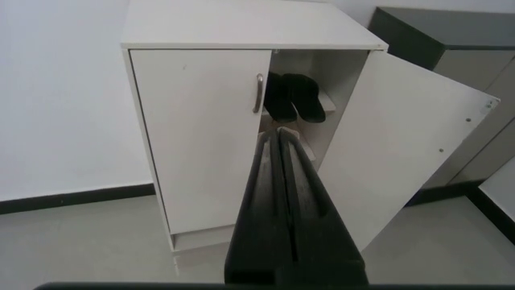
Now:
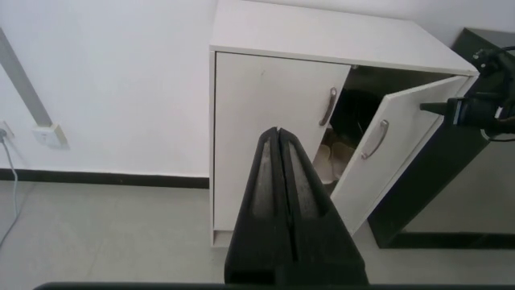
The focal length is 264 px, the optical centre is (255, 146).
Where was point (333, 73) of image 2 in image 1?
[256, 59]
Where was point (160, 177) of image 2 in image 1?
[107, 191]
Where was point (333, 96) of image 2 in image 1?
[260, 82]
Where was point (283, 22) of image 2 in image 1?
[202, 13]
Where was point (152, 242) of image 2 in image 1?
[108, 260]
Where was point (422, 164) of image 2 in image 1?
hidden
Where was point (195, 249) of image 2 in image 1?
[156, 258]
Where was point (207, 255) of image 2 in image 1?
[169, 262]
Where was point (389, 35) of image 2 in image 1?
[309, 18]
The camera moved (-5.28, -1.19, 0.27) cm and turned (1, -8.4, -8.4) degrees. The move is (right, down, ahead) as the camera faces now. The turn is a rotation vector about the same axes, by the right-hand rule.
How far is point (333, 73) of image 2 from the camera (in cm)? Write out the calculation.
In image 1: (256, 59)
Lens distortion: small
Without the rotation = (256, 59) rotated by (-1, 8.4, 8.4) degrees = (307, 67)
Shift in x = 307 - 333 = -26 px
Pixels from centre = 307 - 255 = 52 px
Depth = (focal length * move right - pixels from centre * move ahead) / shift = (264 * (-5.28) - 52 * 0.27) / (-26) = (-1393.92 - 14.04) / (-26) = -1407.96 / (-26) = 54.2 cm
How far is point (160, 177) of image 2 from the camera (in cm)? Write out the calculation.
In image 1: (107, 191)
Lens distortion: small
Without the rotation = (107, 191) rotated by (-1, 8.4, 8.4) degrees = (149, 175)
Shift in x = 149 - 160 = -11 px
Pixels from centre = 149 - 255 = -106 px
Depth = (focal length * move right - pixels from centre * move ahead) / shift = (264 * (-5.28) - (-106) * 0.27) / (-11) = (-1393.92 - (-28.62)) / (-11) = -1365.3 / (-11) = 124.1 cm
